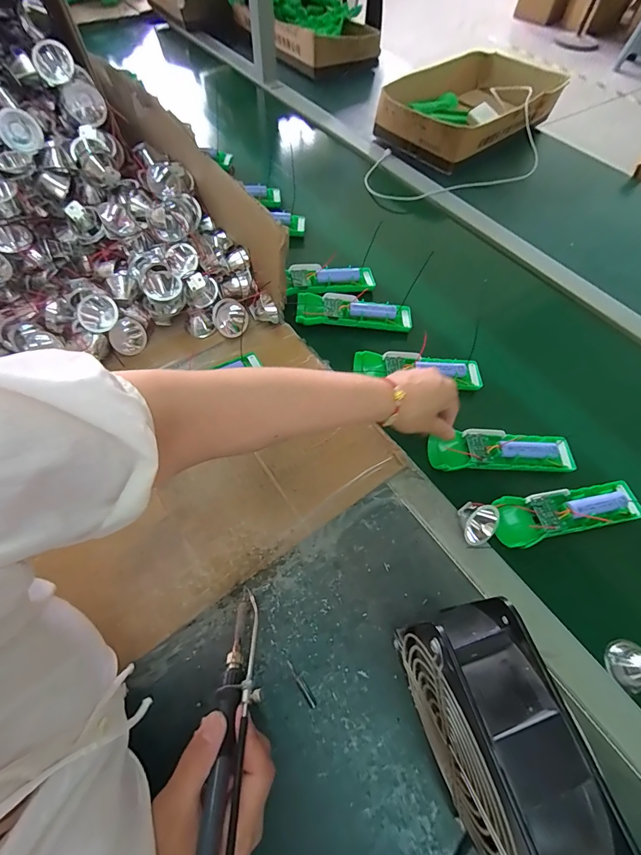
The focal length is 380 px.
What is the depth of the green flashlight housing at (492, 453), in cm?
43.8
